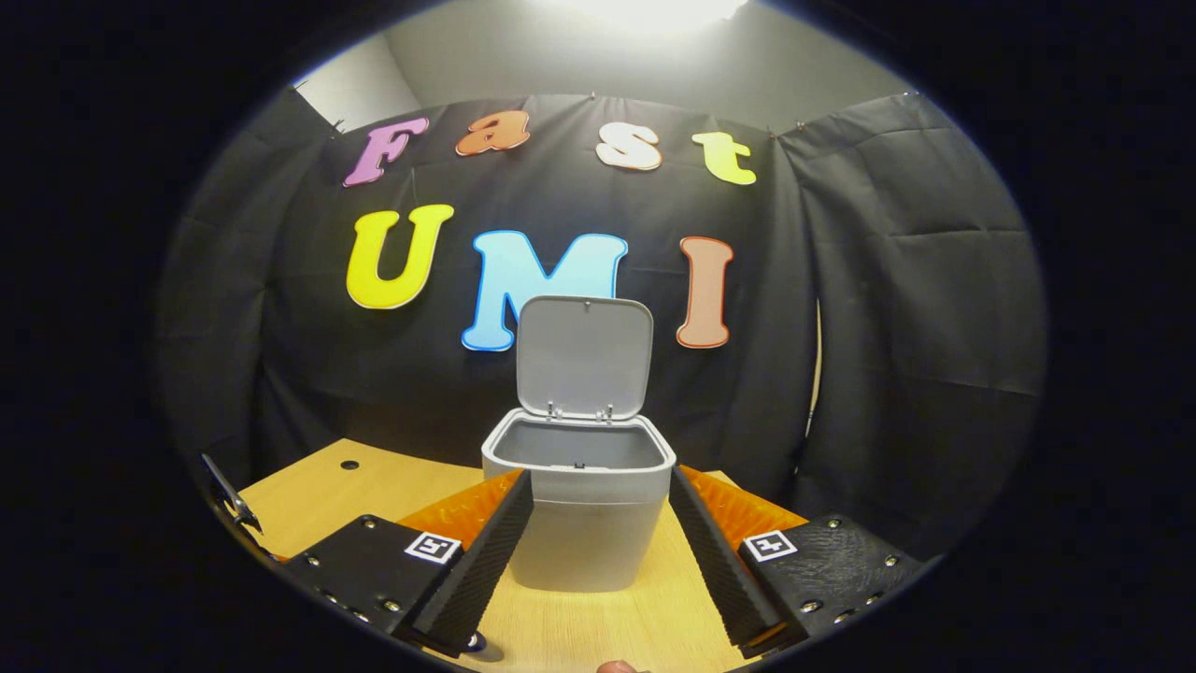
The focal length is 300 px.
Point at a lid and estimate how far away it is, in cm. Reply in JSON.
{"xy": [583, 339], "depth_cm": 43.9}
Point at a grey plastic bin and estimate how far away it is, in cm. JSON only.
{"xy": [579, 437], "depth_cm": 46.1}
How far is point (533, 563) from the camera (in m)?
0.275
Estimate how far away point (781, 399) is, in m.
0.723
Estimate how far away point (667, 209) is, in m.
0.689
